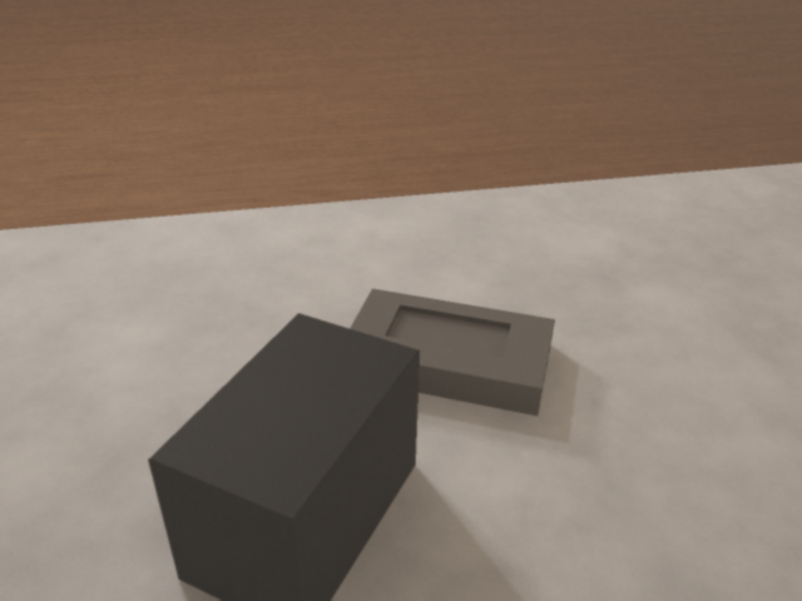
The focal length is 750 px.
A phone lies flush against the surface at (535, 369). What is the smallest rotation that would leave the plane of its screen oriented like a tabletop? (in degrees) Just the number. 0
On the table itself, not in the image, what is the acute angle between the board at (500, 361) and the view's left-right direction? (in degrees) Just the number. 16
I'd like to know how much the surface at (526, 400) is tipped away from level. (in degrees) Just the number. 90
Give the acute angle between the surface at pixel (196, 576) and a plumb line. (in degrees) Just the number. 0
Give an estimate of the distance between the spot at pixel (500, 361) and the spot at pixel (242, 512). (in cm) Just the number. 18.4
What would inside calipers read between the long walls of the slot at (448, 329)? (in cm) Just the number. 3.2
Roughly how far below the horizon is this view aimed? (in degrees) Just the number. 35
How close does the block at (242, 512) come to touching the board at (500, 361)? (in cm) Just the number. 4.1
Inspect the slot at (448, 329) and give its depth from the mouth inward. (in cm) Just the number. 0.4
